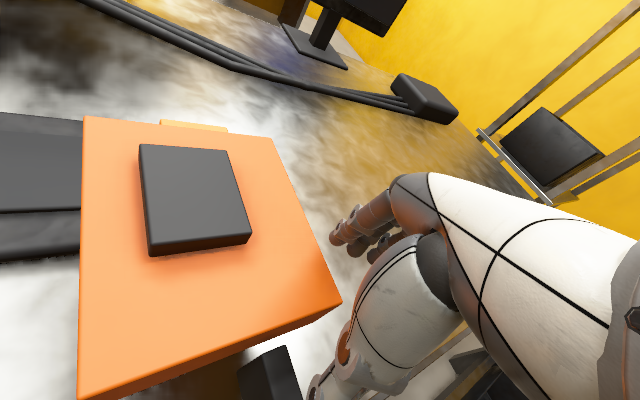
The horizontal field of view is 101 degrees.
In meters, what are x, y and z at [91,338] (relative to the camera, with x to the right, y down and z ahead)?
(-0.105, 0.064, 0.122)

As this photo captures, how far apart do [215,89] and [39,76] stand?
245mm

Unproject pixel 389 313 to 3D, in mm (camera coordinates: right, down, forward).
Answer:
(22, 36, 83)

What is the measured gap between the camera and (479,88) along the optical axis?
2917mm

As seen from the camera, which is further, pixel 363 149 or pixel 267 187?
pixel 363 149

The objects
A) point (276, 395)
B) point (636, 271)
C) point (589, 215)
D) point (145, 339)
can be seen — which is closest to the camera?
point (636, 271)

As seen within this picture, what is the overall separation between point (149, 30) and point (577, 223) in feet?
2.263

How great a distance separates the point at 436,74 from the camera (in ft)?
10.805

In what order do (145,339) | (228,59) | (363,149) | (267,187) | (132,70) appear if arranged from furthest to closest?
(363,149), (228,59), (132,70), (267,187), (145,339)

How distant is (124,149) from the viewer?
0.189 m

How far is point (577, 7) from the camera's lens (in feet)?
7.510

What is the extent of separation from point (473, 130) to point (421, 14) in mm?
1721

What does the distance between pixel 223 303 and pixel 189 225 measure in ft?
0.168

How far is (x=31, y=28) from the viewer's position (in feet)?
1.294

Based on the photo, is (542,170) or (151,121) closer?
(151,121)

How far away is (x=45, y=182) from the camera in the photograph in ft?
0.838

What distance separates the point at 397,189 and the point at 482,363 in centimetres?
144.6

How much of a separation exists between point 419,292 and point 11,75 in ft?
1.714

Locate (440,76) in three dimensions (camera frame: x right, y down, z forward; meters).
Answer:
(1.477, -1.514, 3.255)

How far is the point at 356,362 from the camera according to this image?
3.70 inches

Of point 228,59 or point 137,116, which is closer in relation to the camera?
point 137,116

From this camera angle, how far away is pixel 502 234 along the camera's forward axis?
0.206ft

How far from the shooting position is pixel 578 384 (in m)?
0.044
